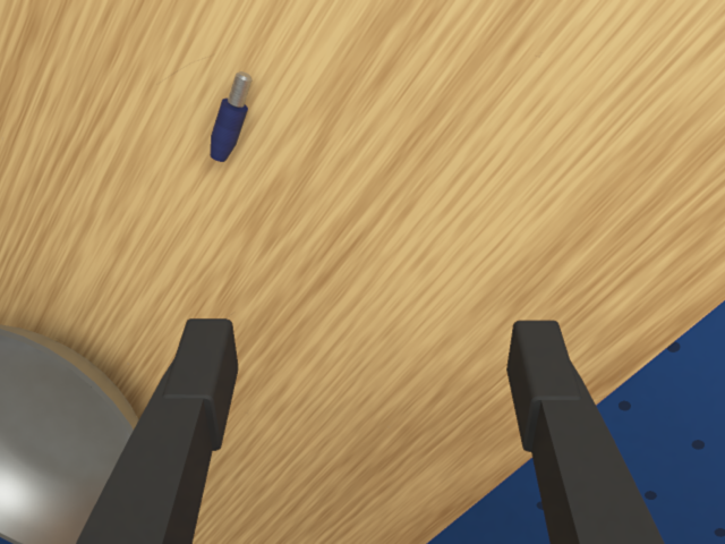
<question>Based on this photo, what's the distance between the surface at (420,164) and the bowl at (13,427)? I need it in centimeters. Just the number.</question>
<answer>23.7</answer>
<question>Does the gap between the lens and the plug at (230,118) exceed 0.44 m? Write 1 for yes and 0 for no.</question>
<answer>0</answer>
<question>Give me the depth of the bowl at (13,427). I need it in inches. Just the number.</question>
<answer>13.7</answer>
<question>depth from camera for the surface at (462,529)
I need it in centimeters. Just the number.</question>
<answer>30.8</answer>
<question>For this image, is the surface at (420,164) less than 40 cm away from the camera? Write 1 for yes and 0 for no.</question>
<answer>1</answer>
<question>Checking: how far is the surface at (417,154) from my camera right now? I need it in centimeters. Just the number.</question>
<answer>23.7</answer>
